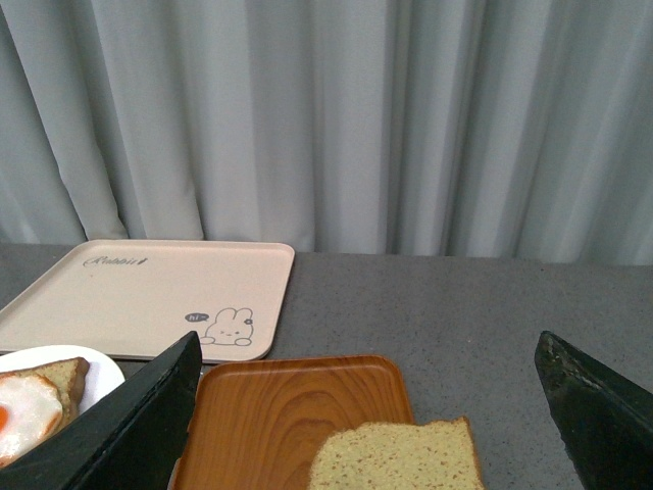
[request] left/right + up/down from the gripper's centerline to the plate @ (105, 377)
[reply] Left 23.6cm; down 25.1cm.
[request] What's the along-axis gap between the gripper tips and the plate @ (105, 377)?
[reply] 21.6cm.
